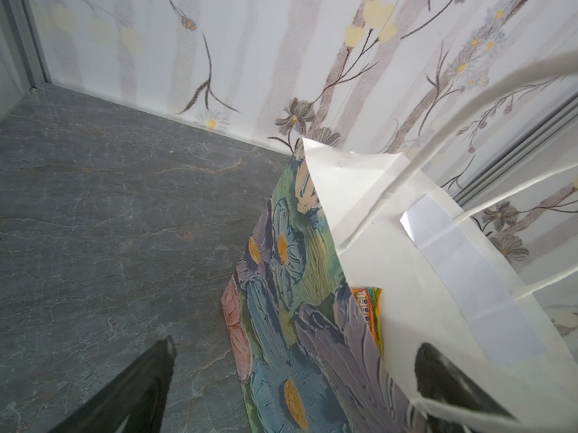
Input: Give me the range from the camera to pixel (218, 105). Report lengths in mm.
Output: 555
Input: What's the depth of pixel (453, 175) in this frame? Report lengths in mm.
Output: 818
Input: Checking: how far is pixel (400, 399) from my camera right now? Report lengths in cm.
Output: 9.0
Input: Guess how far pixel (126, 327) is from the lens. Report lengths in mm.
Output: 286
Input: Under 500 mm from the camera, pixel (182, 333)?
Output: yep
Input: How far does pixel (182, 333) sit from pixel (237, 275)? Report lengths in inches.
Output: 4.2
